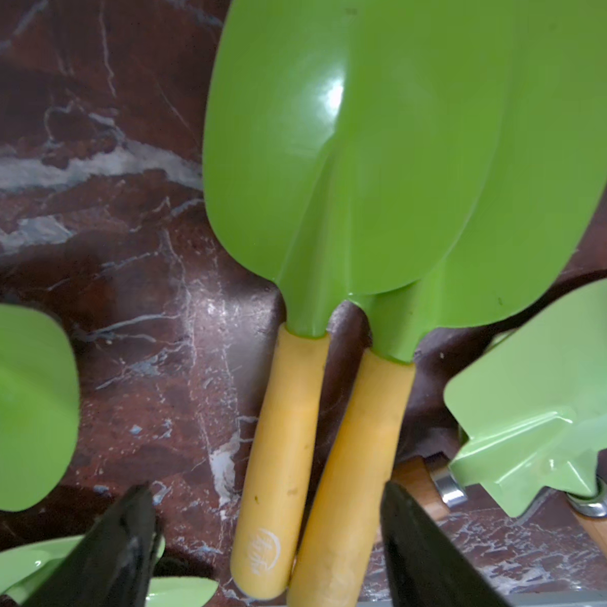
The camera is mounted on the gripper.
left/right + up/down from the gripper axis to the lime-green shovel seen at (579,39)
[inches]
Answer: right 2.8 inches and up 4.1 inches
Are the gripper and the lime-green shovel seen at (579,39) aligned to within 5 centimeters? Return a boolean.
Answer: false
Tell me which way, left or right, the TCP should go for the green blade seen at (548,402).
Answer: right
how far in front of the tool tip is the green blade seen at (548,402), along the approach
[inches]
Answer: 1.6 inches
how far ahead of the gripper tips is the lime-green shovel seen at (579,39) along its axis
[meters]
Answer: 0.034 meters
